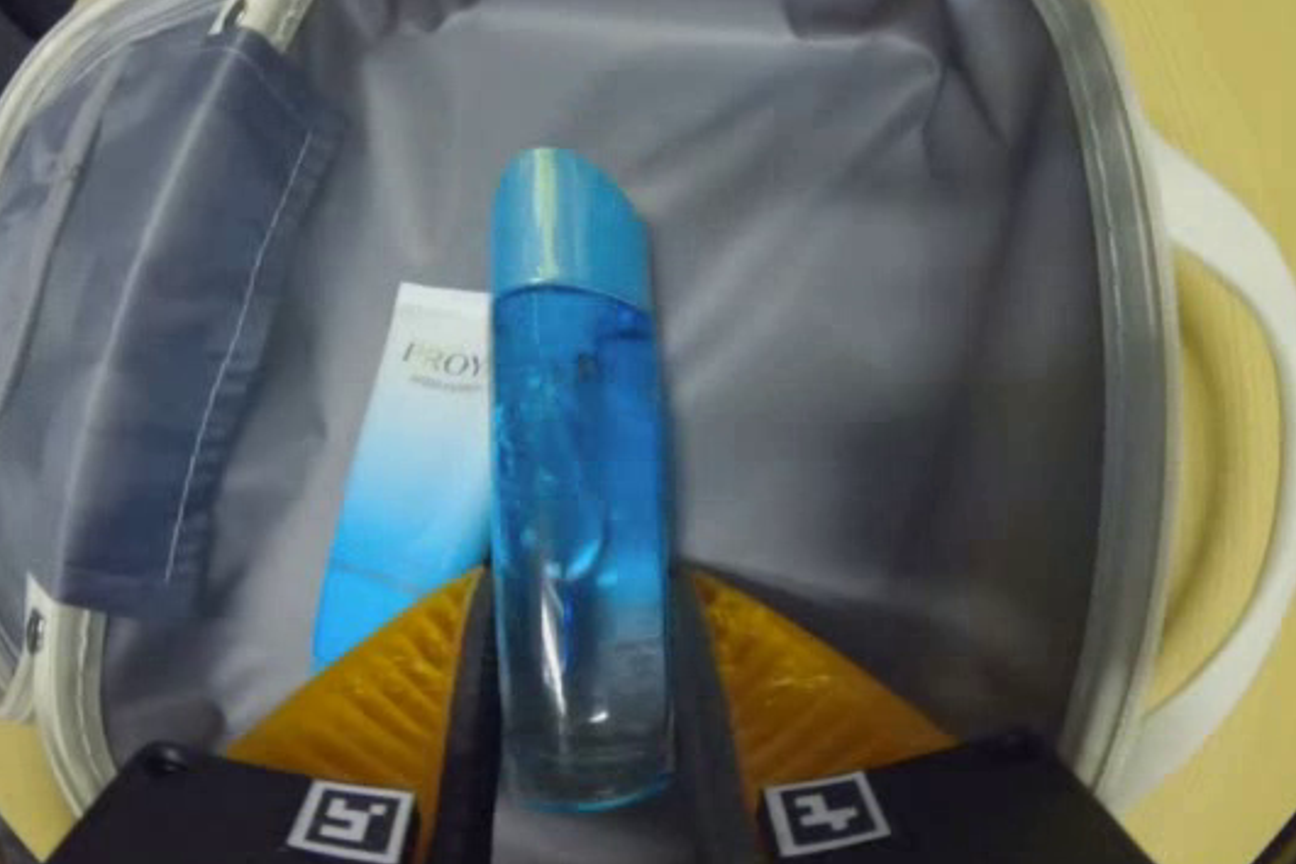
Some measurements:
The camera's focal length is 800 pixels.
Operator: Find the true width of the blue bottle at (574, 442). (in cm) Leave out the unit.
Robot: 3.7
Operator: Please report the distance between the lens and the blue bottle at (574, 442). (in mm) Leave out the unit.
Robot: 159
